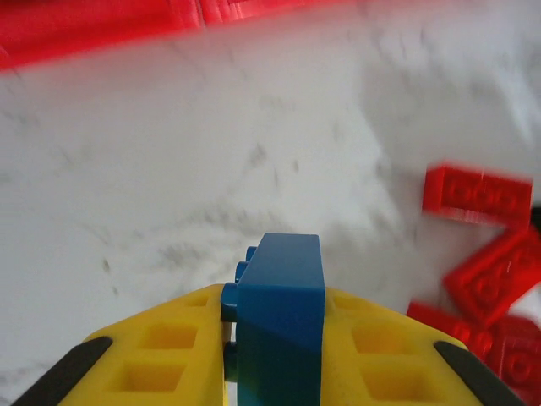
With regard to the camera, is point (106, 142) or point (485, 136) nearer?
point (106, 142)

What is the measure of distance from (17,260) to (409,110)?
0.895 ft

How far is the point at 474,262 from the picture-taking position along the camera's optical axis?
0.21 metres

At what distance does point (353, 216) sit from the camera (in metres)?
0.22

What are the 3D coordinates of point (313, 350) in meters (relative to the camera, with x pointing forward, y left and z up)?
(0.074, -0.010, -0.034)

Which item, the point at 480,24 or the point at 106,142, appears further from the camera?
the point at 480,24

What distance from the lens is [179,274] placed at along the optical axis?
20.7 cm

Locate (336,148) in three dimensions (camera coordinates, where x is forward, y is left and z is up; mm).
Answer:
(225, -45, 36)

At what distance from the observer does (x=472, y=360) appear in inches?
2.27

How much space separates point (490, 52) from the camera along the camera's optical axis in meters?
0.24

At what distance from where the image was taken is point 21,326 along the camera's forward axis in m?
0.19

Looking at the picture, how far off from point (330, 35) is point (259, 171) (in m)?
0.11

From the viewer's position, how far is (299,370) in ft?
0.25

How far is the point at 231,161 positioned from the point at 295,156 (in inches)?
1.68

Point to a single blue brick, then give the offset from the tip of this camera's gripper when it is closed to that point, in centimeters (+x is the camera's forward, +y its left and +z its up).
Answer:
[279, 322], offset (-2.1, -0.1, 0.2)

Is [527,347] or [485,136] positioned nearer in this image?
[527,347]

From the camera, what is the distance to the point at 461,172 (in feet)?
0.70

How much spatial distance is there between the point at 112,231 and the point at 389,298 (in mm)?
184
